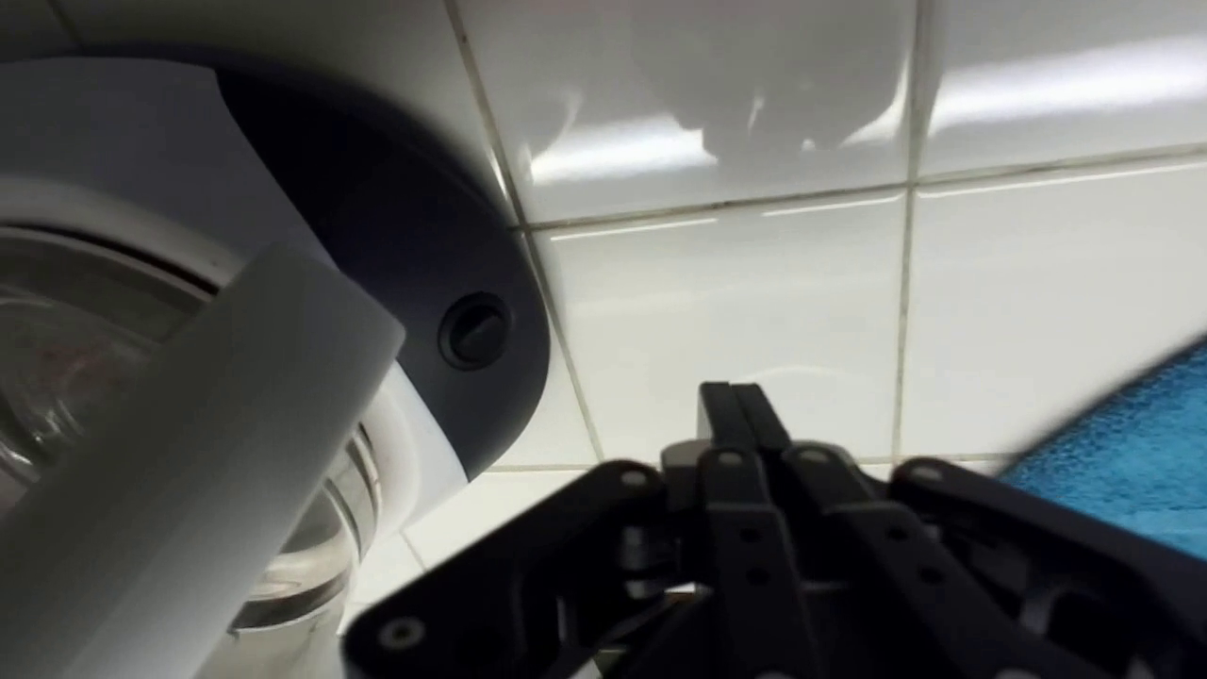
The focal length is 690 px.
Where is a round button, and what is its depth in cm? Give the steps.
Position in the image: (474, 329)
Edge pixels: (462, 370), (486, 293)
Size in the image = √((486 - 462)² + (370 - 293)²) = 81 px
Physical size ≈ 2.4 cm
Distance = focal length · physical size / size in the image = 690 · 2.4 / 81 = 20.4 cm
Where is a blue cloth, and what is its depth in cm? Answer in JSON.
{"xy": [1132, 463], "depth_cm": 22.2}
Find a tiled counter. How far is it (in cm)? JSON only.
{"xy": [727, 291], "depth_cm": 21.9}
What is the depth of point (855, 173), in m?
0.186
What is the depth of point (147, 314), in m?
0.178
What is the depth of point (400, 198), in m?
0.185
